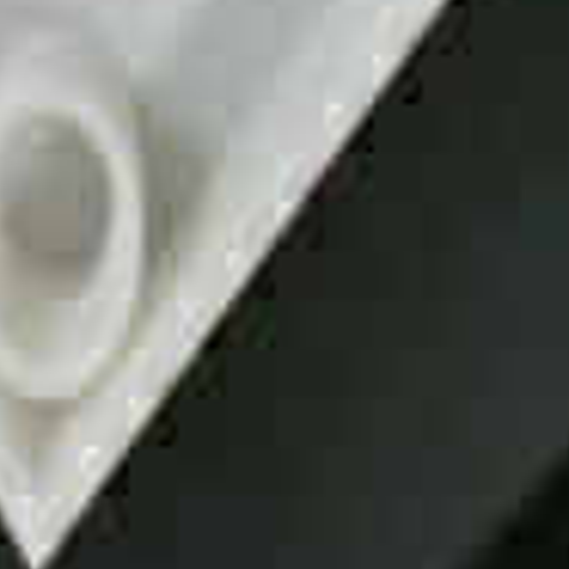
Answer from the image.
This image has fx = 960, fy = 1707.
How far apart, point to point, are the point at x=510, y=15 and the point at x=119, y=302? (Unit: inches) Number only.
3.3
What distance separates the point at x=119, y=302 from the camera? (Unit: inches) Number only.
6.5
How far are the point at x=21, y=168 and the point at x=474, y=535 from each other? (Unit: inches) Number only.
4.1
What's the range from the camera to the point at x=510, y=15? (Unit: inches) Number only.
7.6
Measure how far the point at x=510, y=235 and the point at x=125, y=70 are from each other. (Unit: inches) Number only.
3.2
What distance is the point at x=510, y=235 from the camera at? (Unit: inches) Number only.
7.9
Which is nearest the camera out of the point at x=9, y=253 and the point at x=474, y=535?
point at x=9, y=253
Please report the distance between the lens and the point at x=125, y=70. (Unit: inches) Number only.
7.3
